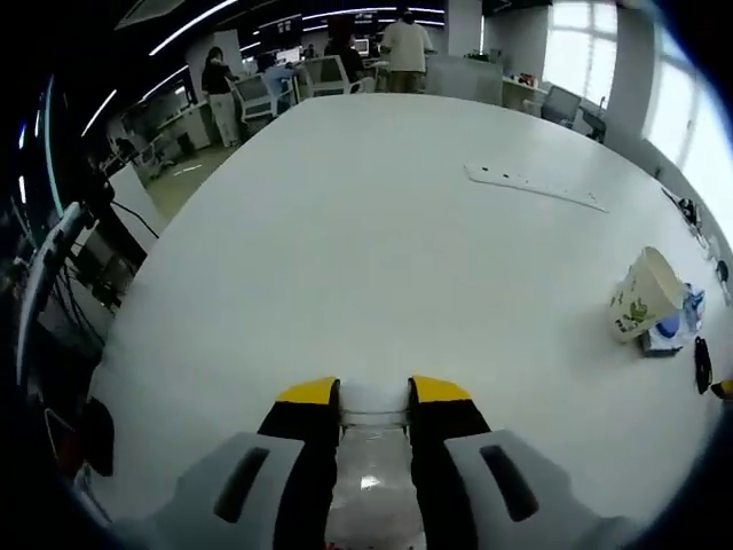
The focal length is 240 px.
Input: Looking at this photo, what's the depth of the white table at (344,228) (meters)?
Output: 0.241
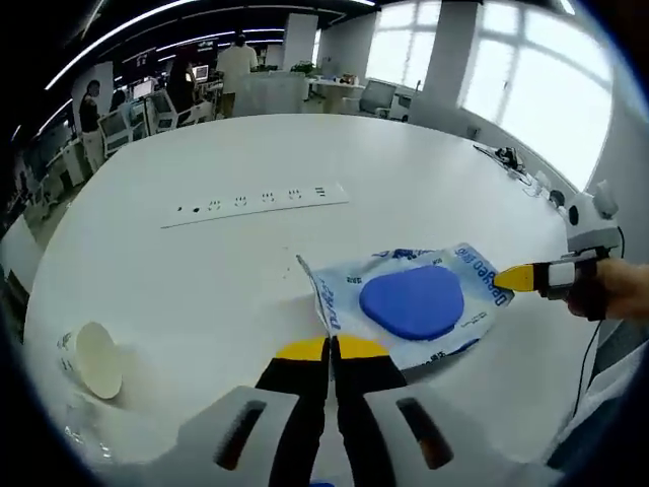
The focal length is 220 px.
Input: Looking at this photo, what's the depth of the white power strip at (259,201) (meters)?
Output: 0.299
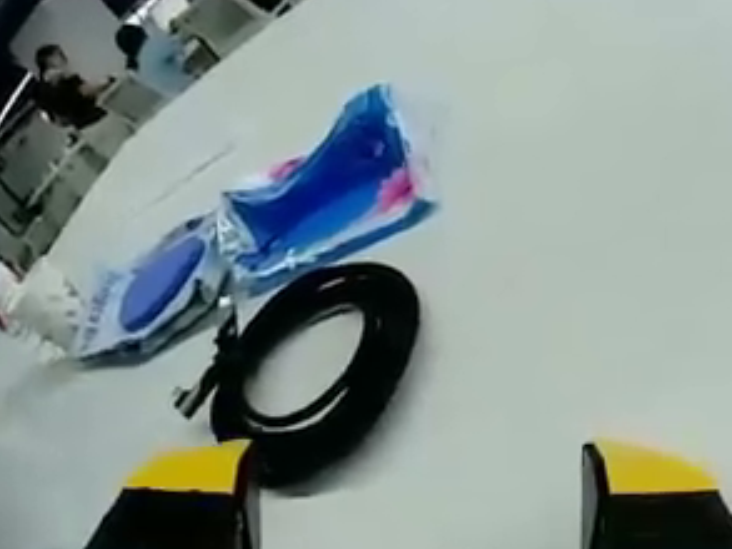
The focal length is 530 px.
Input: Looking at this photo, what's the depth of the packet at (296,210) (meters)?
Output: 0.305
